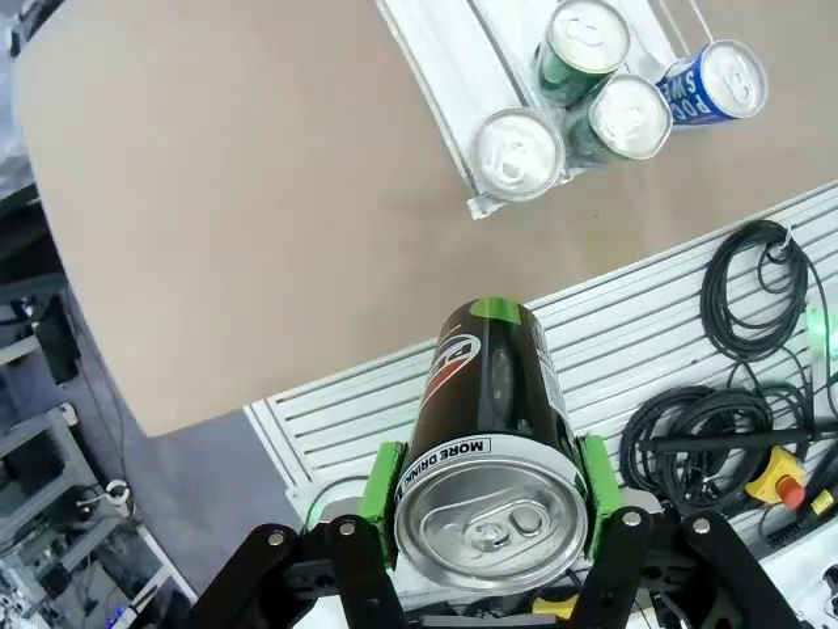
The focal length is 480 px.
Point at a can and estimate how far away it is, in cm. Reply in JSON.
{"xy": [492, 490], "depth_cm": 11.0}
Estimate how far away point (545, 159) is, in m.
0.25
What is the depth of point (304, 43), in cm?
38.4
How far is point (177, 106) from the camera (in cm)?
41.8
